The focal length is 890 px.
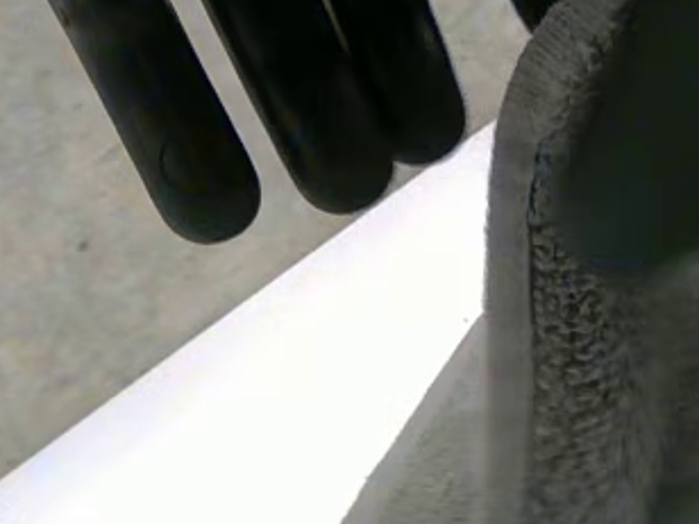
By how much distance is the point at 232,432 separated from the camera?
49.3 centimetres

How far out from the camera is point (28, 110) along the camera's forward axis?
0.629 metres

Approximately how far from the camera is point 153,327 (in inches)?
26.28

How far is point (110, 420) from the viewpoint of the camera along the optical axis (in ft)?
2.052

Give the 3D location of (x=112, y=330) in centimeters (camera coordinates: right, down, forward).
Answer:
(-16.6, 4.8, 66.0)

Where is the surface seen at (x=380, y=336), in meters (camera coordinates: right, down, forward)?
(0.018, 0.041, 0.490)

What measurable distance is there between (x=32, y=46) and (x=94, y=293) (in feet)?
0.571

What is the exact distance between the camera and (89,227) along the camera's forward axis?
64.8cm

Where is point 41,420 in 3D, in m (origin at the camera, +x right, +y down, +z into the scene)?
(-0.211, 0.110, 0.654)

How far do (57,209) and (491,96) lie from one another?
1.111ft

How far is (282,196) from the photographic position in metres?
0.681

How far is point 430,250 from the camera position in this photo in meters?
0.558

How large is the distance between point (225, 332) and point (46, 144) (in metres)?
0.177

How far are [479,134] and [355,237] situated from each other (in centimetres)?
13.6

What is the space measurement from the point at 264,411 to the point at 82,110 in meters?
0.274

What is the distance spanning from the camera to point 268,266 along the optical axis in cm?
68.3

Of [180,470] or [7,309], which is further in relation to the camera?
[7,309]

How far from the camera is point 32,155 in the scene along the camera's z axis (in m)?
0.633

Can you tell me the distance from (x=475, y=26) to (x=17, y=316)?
1.322 ft
